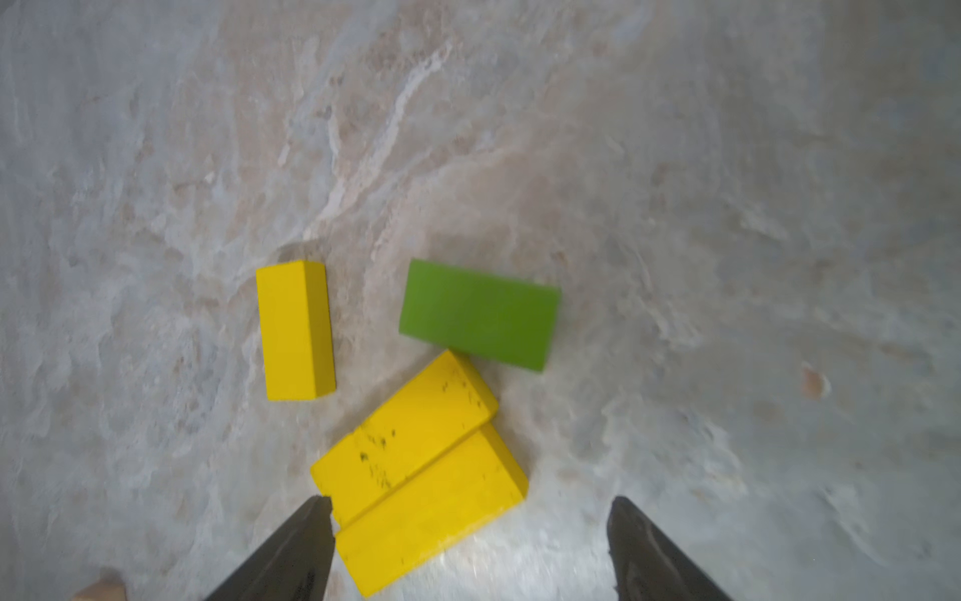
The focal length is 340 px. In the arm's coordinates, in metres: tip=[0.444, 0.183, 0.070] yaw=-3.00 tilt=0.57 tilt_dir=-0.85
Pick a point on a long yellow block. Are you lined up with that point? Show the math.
Long yellow block: at (472, 485)
Going straight down, the gripper lands at: (500, 459)
Gap right in the picture ≈ -0.012 m
Gap up in the picture ≈ -0.011 m
Picture right, in the arm's axes = (cos(yaw), sin(yaw)) = (cos(-3.00), sin(-3.00)) = (-0.990, -0.141)
Picture up, in the arm's axes = (-sin(yaw), cos(yaw)) = (0.141, -0.990)
Move = gap right × picture right + gap up × picture up = -0.012 × (-0.990, -0.141) + (-0.011) × (0.141, -0.990) = (0.010, 0.013) m
Target = tip + move = (0.444, 0.183) + (0.010, 0.013) = (0.454, 0.196) m
Length of the move = √(0.010² + 0.013²) = 0.016 m
Lined up (within 0.02 m)? 0.016 < 0.02, so yes
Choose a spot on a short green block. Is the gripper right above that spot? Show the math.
Short green block: at (488, 316)
Going straight down, the gripper lands at: (500, 459)
Gap right in the picture ≈ -0.005 m
Gap up in the picture ≈ 0.051 m
Picture right, in the arm's axes = (cos(yaw), sin(yaw)) = (cos(-3.00), sin(-3.00)) = (-0.990, -0.141)
Picture up, in the arm's axes = (-sin(yaw), cos(yaw)) = (0.141, -0.990)
Move = gap right × picture right + gap up × picture up = -0.005 × (-0.990, -0.141) + 0.051 × (0.141, -0.990) = (0.012, -0.050) m
Target = tip + move = (0.444, 0.183) + (0.012, -0.050) = (0.456, 0.133) m
Length of the move = √(0.012² + (-0.050)²) = 0.051 m
Lined up (within 0.02 m)? 0.051 ≥ 0.02, so no
